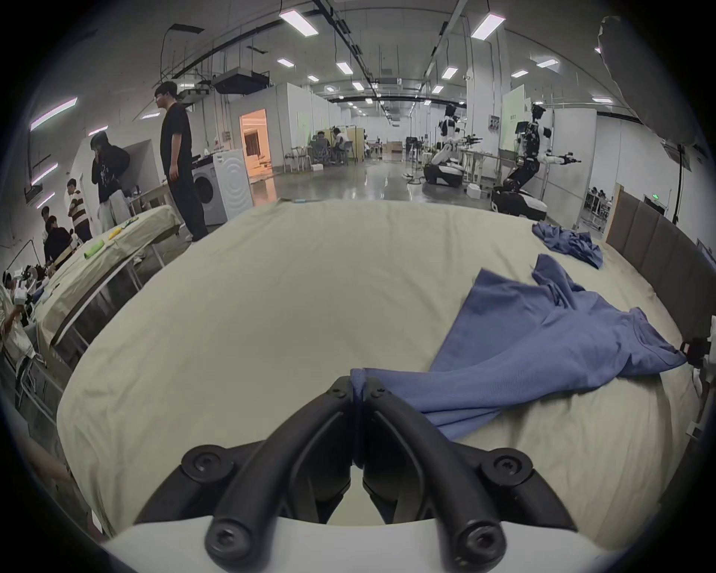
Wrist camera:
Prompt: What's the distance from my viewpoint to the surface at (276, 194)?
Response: 127.6 inches.

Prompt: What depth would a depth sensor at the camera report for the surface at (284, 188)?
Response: 142.0 inches or so.

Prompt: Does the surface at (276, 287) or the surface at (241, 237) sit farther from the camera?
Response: That would be the surface at (241, 237).

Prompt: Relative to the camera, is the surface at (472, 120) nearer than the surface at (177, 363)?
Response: no

